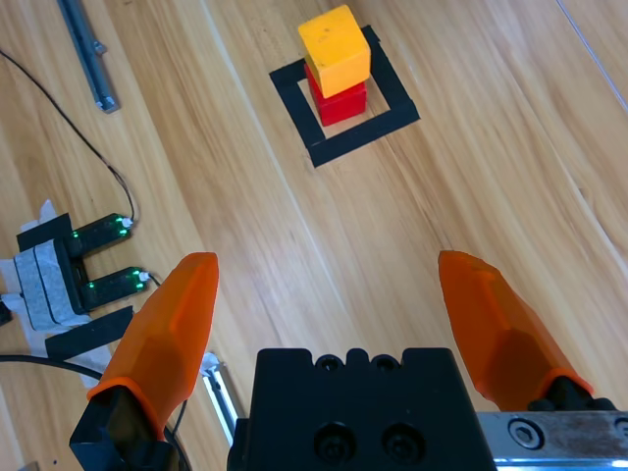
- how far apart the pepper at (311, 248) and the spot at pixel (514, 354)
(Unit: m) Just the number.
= not found
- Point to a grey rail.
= (86, 44)
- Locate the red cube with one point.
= (340, 101)
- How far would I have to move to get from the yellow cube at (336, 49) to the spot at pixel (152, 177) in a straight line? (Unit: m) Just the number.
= 0.202
